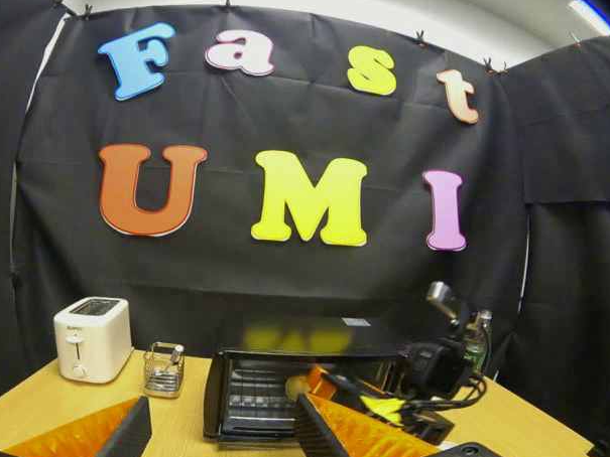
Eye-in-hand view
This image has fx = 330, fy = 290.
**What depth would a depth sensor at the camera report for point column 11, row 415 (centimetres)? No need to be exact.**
24

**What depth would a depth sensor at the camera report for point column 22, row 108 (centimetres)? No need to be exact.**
59

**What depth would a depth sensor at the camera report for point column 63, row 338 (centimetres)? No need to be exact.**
41

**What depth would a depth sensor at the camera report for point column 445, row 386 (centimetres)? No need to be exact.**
32

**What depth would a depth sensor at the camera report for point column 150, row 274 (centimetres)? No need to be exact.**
74

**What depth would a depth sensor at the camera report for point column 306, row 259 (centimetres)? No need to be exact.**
84

